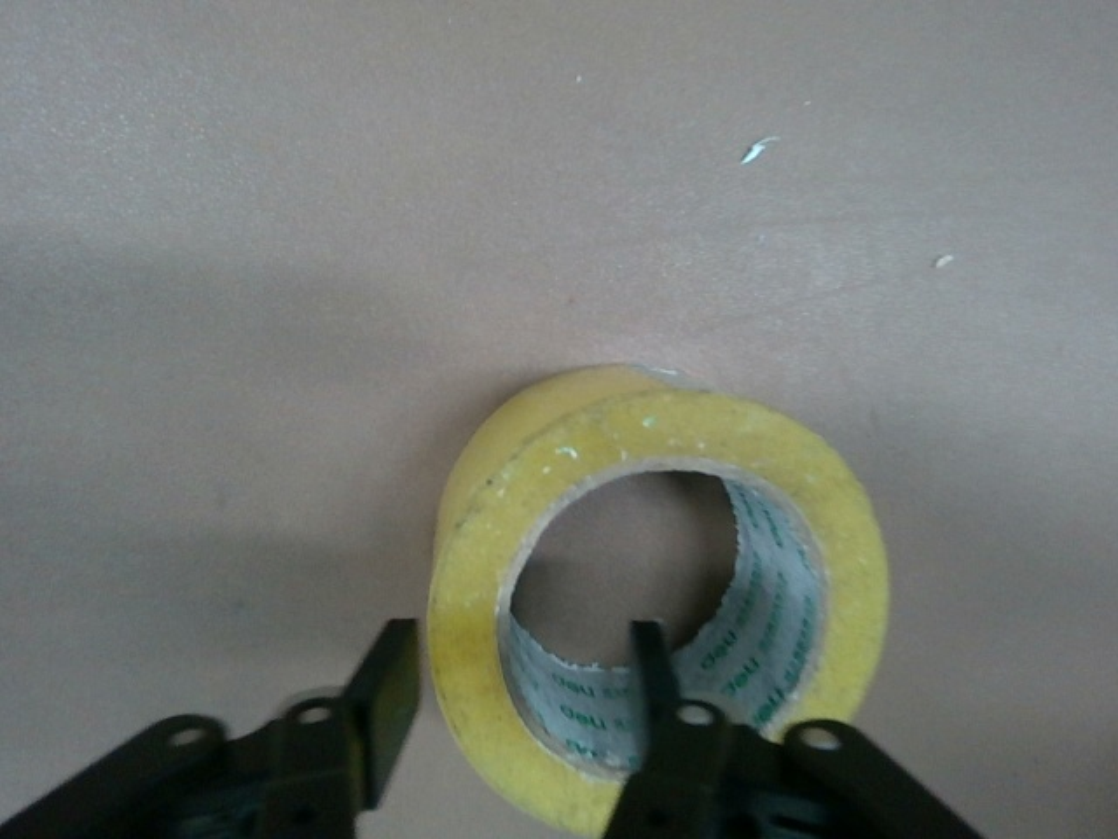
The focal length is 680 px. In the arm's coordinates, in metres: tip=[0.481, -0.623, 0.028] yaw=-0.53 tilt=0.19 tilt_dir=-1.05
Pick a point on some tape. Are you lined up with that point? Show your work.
Tape: at (786, 654)
Going straight down, the gripper lands at: (522, 683)
Gap right in the image ~ 0.067 m
Gap up in the image ~ 0.002 m
Image right, in the arm's axes = (cos(yaw), sin(yaw)) = (cos(-0.53), sin(-0.53)) = (0.863, -0.506)
Image up, in the arm's axes = (-sin(yaw), cos(yaw)) = (0.506, 0.863)
Move = gap right * image right + gap up * image up = 0.067 * (0.863, -0.506) + 0.002 * (0.506, 0.863) = (0.059, -0.032) m
New position = tip + move = (0.481, -0.623) + (0.059, -0.032) = (0.540, -0.655) m
Distance to move = sqrt(0.059**2 + (-0.032)**2) = 0.067 m
Lined up (within 0.02 m)? 0.067 >= 0.02, so no
